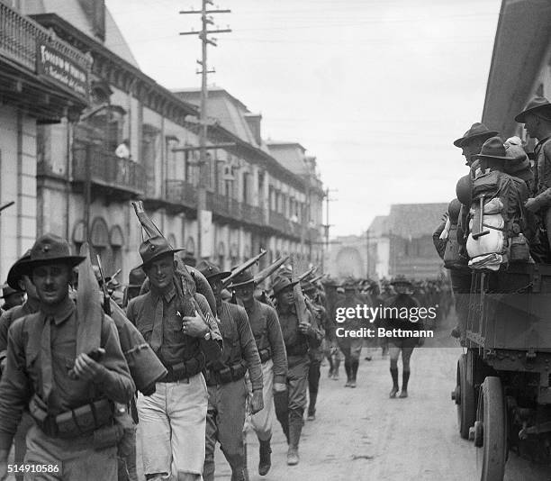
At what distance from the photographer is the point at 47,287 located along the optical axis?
446 cm

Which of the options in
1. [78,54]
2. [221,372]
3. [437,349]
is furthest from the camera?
[437,349]

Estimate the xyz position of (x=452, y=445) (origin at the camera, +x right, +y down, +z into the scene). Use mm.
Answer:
(1920, 2223, 9922)

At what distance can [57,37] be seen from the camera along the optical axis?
1952 cm

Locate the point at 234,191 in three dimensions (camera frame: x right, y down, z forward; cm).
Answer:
(-192, -230, 4294)

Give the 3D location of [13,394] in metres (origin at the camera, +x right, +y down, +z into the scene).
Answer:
(-1.30, 0.76, 4.53)

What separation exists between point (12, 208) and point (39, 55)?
112 inches

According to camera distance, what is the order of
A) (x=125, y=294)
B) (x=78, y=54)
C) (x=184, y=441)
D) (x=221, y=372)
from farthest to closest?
(x=78, y=54) > (x=125, y=294) > (x=221, y=372) > (x=184, y=441)

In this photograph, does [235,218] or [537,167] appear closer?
[537,167]

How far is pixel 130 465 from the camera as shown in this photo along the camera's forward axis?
716 cm

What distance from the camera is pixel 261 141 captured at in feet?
173

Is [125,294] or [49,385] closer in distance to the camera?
[49,385]

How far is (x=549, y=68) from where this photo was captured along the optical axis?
1503 cm

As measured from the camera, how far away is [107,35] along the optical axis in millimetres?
25328

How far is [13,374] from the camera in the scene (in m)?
4.55

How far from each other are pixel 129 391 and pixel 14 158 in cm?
1331

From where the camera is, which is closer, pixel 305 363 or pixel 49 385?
pixel 49 385

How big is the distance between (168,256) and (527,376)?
2733 mm

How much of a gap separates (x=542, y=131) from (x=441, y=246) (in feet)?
5.82

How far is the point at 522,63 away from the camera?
16.7 meters

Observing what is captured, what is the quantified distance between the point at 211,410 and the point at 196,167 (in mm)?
28410

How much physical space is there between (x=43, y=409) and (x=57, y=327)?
0.40 meters

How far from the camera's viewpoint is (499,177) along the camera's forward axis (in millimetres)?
6547
